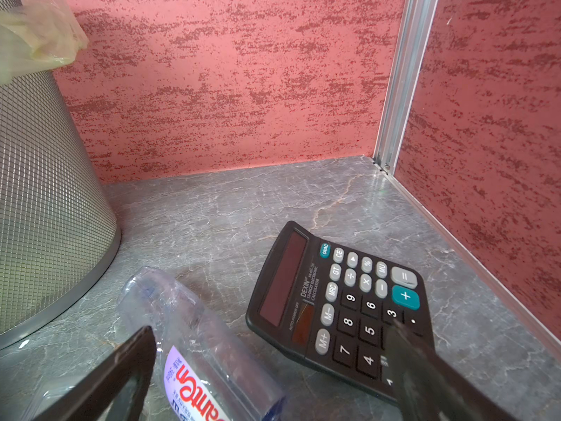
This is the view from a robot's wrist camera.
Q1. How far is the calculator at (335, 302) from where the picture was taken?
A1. about 21.0 cm

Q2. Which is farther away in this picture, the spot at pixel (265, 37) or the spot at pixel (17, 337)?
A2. the spot at pixel (265, 37)

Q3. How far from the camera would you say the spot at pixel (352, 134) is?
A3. about 47.6 cm

